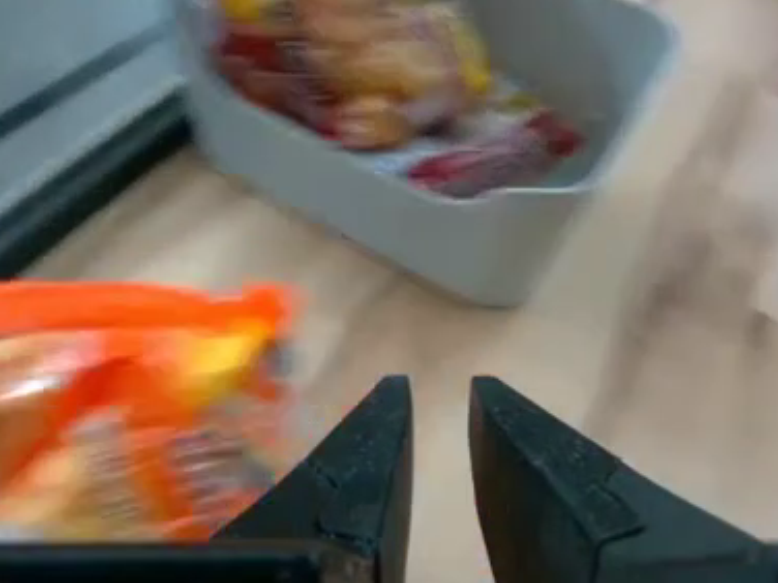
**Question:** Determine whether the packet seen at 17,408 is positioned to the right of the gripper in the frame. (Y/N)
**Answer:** N.

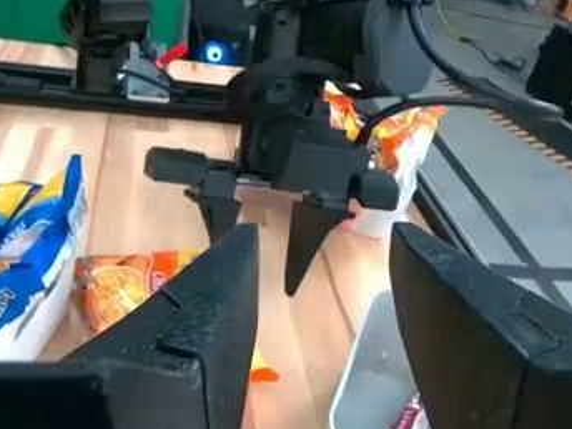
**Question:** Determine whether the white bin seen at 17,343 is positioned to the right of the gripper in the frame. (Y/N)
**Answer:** N.

